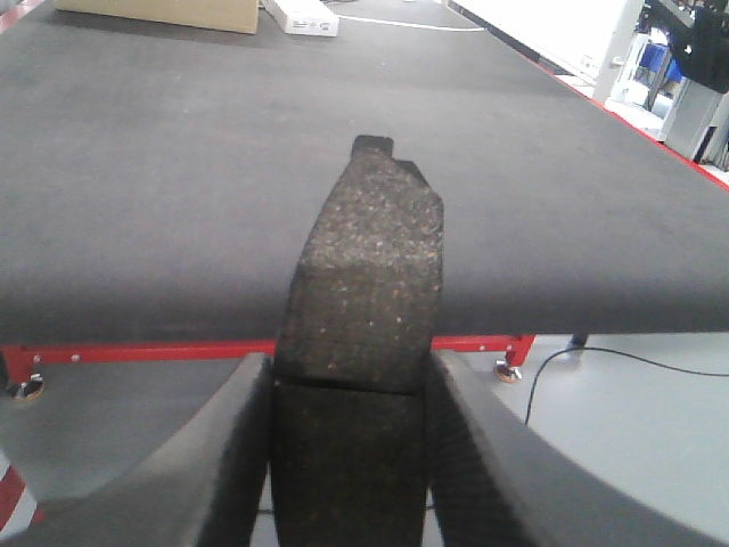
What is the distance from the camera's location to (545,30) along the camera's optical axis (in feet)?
4.97

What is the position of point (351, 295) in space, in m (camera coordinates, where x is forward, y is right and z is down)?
(0.114, 0.000, 0.009)

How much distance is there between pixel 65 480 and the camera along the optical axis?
112.1 cm

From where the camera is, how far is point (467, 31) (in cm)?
171.7

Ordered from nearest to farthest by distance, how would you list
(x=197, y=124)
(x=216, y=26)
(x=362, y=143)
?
(x=362, y=143) < (x=197, y=124) < (x=216, y=26)

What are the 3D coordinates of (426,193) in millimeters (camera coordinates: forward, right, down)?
(139, 19, -14)

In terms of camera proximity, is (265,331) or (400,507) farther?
(265,331)

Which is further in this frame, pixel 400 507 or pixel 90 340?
pixel 90 340

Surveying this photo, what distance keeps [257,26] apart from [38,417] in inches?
40.32

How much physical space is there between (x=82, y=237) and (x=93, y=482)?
29.82 inches

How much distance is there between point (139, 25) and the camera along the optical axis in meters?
1.24

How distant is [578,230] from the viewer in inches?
28.64

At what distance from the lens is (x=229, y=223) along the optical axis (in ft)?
2.06

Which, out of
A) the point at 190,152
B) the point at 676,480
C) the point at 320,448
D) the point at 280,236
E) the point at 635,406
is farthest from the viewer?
the point at 635,406

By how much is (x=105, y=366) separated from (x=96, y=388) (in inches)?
2.69

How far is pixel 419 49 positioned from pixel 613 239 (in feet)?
2.90

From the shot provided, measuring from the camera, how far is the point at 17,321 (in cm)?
52.0

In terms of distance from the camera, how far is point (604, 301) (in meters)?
0.64

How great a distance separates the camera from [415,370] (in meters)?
0.11

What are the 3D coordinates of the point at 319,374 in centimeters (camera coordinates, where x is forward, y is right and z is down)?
(11.0, -0.6, 2.4)

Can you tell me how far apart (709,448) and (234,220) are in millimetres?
1494

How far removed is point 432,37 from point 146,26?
756 mm

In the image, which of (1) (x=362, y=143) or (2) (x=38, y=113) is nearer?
(1) (x=362, y=143)
